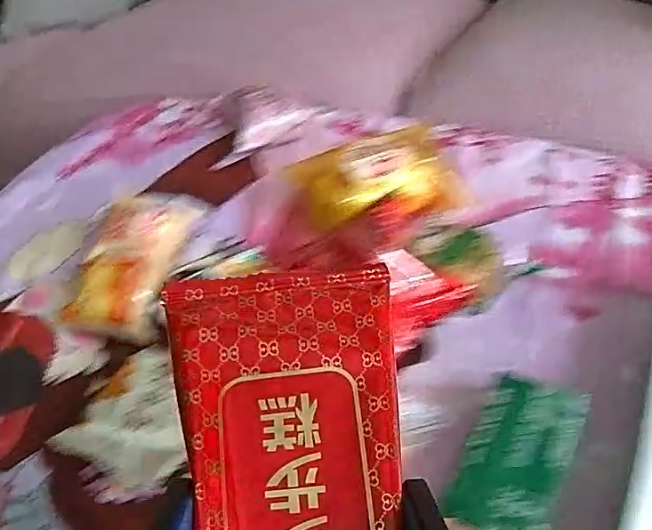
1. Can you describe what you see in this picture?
A red packet with gold patterning and Chinese characters is held up close, with several colourful snack packets blurred behind it on a floral-patterned surface next to pinkish cushions.
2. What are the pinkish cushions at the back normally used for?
Sitting or leaning on comfortably
3. Tell me the distance between the camera and the spot at pixel <170, 93>.
24.7 inches
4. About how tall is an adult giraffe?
An adult giraffe is usually about 4.5 to 5.5 metres tall.
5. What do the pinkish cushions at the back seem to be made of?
They seem to be covered in a soft fabric.
6. whats closer to the camera the spot at pixel <20, 105> or the spot at pixel <490, 85>
the spot at pixel <490, 85>
7. What's the depth of the green packet at pixel <522, 461> in this frame?
7.6 inches
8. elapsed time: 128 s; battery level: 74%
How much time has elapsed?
128 seconds
